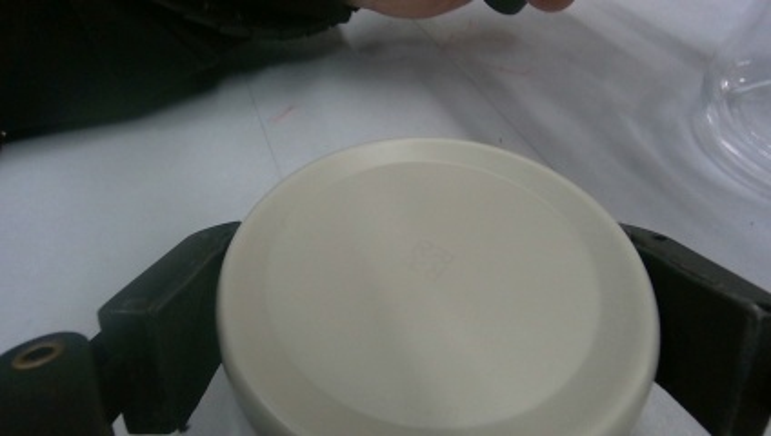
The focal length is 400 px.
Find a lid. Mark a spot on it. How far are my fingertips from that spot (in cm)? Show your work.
Where the fingertips would meet: pixel (416, 240), depth ≈ 11.2 cm
Lid: pixel (437, 280), depth ≈ 7.0 cm
Forward = object depth - fingertip depth = 7.0 - 11.2 = -4.2 cm
Right of the fingertips ≈ 0.0 cm
Down from the fingertips ≈ 0.5 cm
Distance = sqrt(forward^2 + right^2 + down^2) = sqrt((-4.2)^2 + 0.0^2 + 0.5^2) = 4.2 cm
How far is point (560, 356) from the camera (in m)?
0.06
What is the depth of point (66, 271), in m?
0.13
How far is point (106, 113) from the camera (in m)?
0.17
